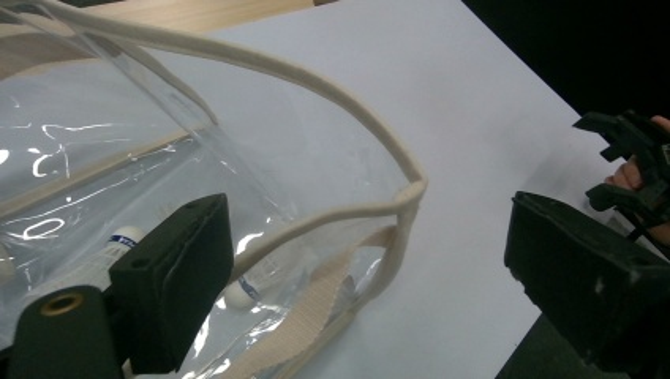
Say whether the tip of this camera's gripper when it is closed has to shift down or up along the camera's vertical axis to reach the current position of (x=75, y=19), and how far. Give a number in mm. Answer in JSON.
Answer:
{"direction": "up", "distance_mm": 88}

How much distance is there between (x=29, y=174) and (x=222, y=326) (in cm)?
21.1

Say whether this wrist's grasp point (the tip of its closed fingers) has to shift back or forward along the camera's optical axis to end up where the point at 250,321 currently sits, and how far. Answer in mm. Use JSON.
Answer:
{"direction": "forward", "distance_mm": 178}

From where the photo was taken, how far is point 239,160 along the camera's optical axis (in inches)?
14.07

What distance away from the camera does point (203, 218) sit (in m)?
0.081

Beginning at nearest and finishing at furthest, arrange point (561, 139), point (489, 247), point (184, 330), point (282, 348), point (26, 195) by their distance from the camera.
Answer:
1. point (184, 330)
2. point (282, 348)
3. point (26, 195)
4. point (489, 247)
5. point (561, 139)

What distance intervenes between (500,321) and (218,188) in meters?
0.322

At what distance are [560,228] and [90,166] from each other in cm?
36.0

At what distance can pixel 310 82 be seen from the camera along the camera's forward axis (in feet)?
0.546

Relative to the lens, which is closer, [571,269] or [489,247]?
[571,269]

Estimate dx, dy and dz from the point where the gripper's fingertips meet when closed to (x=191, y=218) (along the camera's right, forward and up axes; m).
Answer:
(-0.043, -0.034, 0.001)

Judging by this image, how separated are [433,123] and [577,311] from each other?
0.419 meters

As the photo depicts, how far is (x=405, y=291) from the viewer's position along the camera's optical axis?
34.5 centimetres

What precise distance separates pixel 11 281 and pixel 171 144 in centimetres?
16.2

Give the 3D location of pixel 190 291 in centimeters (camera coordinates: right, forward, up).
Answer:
(-3.1, 7.2, -2.2)

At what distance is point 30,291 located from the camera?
10.18 inches

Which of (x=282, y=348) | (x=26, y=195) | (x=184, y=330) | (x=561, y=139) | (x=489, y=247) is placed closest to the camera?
(x=184, y=330)

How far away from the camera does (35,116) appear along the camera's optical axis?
31.6 cm

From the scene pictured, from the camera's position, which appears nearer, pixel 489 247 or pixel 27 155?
pixel 27 155

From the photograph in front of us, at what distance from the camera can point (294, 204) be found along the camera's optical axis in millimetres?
353

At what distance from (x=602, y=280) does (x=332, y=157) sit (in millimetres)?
337

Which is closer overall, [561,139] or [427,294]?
[427,294]

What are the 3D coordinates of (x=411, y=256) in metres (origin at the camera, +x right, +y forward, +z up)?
(0.081, 0.365, -0.072)

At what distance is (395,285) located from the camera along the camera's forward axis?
345mm

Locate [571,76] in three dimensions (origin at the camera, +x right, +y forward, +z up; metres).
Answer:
(0.478, 0.689, 0.229)

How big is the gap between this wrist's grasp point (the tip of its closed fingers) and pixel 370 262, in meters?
0.245

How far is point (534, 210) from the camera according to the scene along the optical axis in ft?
0.273
